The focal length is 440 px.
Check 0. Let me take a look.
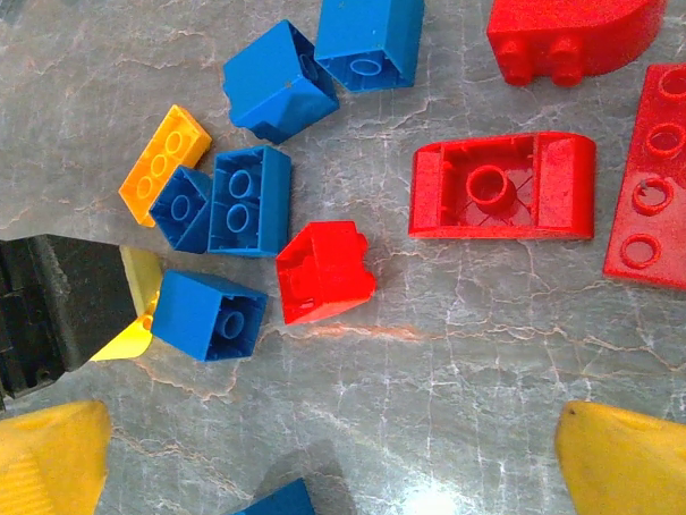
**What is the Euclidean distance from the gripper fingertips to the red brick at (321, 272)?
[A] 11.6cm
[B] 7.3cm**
B

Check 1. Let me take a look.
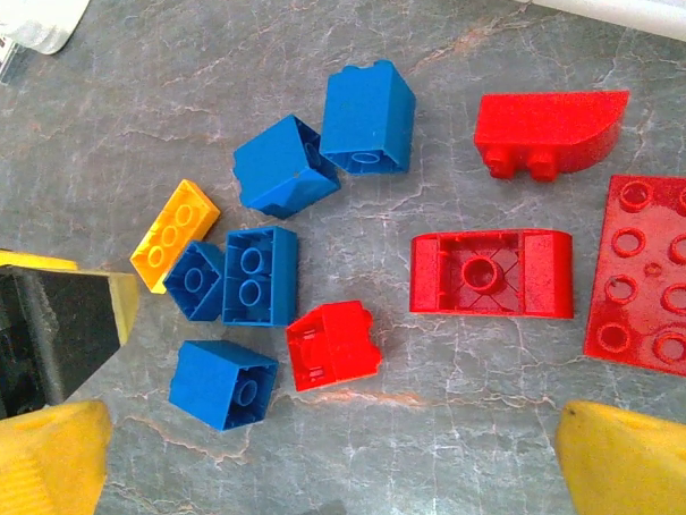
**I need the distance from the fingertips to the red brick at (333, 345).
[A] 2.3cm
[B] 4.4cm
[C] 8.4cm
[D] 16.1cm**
C

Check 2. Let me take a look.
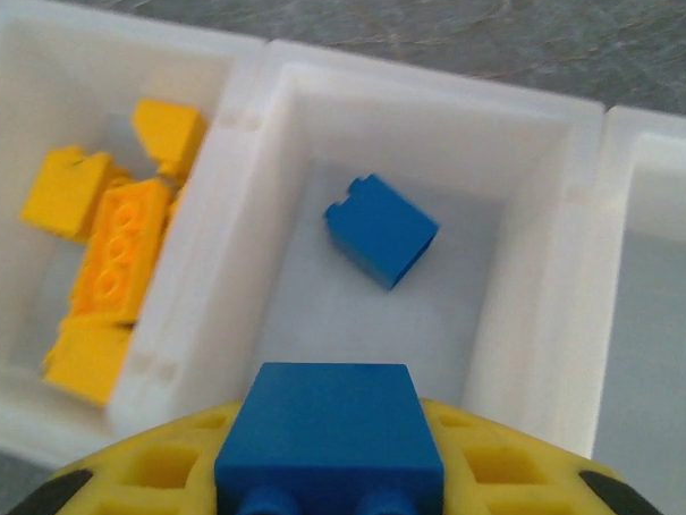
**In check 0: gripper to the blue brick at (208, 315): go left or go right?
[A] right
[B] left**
B

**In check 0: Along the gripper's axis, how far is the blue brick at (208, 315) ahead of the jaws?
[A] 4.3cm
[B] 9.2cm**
B

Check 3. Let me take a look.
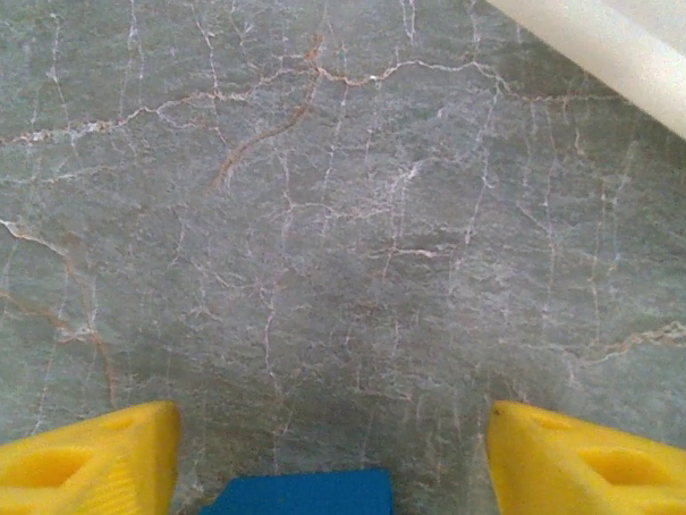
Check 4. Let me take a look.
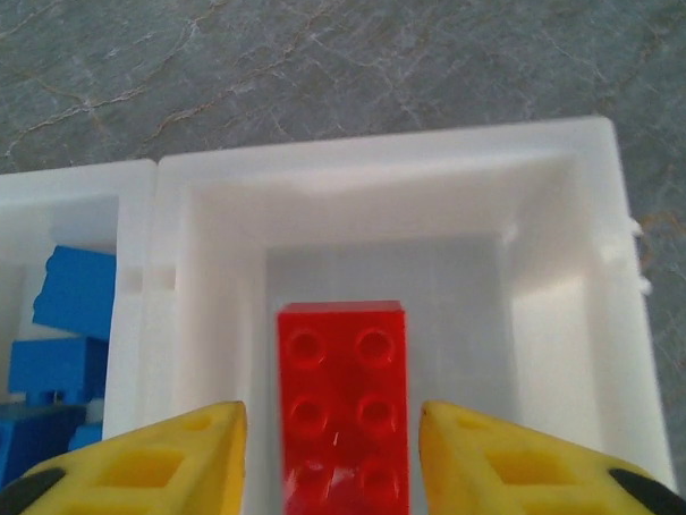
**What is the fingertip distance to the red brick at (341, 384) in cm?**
1.0cm

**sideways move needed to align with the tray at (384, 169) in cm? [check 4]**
right: 1.3cm

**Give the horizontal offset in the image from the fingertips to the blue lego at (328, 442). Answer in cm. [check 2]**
left: 0.1cm

